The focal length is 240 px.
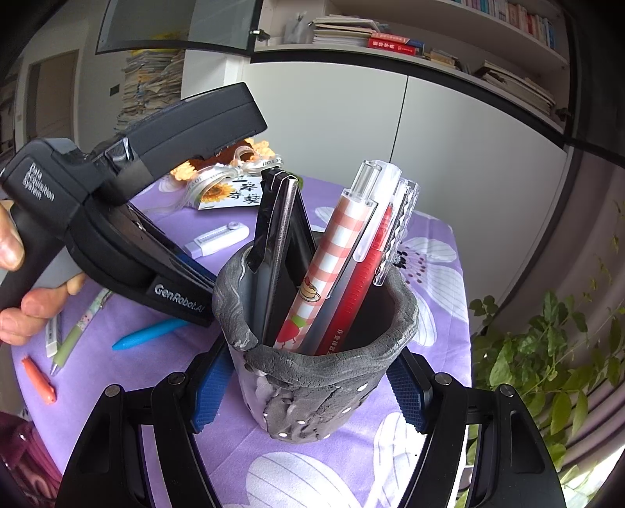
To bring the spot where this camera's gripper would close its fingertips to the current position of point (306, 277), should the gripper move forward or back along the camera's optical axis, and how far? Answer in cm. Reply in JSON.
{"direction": "back", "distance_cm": 4.2}

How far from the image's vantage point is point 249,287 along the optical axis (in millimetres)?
91

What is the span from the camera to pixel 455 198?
22.54 inches

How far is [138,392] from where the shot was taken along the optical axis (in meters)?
0.064

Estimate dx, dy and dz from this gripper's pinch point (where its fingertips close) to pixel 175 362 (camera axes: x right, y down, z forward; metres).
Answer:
(-0.098, 0.032, 0.015)

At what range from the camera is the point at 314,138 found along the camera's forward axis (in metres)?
0.647

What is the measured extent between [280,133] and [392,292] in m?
0.742

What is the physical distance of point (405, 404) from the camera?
0.260 feet

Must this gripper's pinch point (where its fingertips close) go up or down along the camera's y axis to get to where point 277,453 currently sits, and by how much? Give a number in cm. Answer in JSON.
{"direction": "down", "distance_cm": 7.2}

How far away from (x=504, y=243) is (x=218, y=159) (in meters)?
0.788

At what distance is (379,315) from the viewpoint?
0.092 m

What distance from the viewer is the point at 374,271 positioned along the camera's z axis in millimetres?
89

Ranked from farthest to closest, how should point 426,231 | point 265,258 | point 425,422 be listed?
point 426,231 → point 265,258 → point 425,422

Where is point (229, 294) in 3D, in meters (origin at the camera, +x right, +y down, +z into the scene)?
(-0.026, 0.009, 0.075)

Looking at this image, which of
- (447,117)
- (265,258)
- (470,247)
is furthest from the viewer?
(470,247)

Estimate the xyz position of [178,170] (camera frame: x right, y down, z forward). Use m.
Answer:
(-0.232, -0.169, 0.354)

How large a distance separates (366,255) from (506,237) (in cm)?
74.1

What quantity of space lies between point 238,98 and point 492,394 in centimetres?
15.7

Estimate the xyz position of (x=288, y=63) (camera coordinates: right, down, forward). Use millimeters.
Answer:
(-65, -612, 530)

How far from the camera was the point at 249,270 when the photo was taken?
9.0cm

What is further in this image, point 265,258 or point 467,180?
point 467,180

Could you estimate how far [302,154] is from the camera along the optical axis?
689mm

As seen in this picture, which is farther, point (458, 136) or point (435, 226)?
point (458, 136)

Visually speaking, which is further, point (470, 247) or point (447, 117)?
point (470, 247)

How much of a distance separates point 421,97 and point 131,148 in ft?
2.194

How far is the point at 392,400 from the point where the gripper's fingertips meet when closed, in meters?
0.081

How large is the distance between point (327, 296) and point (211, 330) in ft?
0.410
